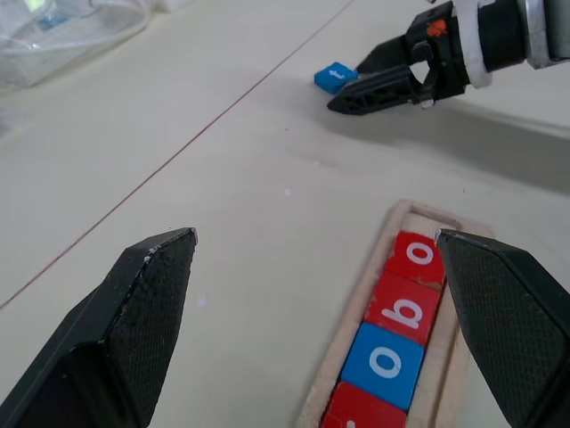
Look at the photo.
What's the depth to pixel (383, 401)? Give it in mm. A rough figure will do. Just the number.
150

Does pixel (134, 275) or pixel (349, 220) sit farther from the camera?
pixel (349, 220)

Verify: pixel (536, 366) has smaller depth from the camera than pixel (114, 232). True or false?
True.

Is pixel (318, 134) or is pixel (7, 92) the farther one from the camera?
pixel (7, 92)

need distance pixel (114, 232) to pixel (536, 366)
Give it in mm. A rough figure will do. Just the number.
230

